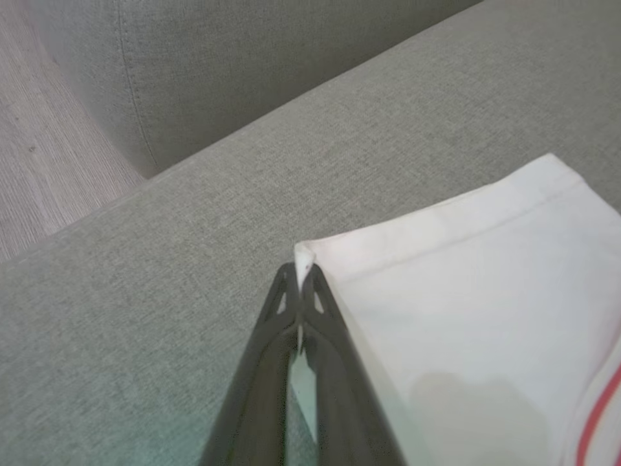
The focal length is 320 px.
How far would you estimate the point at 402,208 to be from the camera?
130 millimetres

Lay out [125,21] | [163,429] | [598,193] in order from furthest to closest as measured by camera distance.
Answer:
[125,21], [598,193], [163,429]

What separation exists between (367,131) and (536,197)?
7.9cm

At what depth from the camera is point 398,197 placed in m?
0.132

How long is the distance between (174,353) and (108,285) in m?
0.036

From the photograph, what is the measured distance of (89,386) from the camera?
9.2 centimetres

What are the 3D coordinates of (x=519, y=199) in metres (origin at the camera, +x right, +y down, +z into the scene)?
(0.089, -0.014, 0.138)

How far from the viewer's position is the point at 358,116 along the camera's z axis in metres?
0.152

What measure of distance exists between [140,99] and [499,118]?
239mm

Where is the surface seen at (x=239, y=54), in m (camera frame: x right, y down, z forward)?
(-0.057, -0.144, 0.256)

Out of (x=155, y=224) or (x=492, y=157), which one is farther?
(x=492, y=157)

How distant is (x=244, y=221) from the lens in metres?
0.123

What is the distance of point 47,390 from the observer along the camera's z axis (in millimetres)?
91

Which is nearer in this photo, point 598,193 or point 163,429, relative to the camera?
point 163,429

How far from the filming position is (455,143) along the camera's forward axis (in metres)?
0.146

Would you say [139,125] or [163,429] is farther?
[139,125]

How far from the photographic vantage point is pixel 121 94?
23.2cm

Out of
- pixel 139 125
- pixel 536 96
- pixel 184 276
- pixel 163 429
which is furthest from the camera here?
pixel 139 125

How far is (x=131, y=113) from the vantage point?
24.2 centimetres

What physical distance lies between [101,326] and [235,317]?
45 millimetres

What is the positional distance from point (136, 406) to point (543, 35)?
274mm

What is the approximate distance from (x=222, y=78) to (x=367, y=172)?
0.185 meters

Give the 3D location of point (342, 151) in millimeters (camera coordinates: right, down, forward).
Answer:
(14, -36, 141)
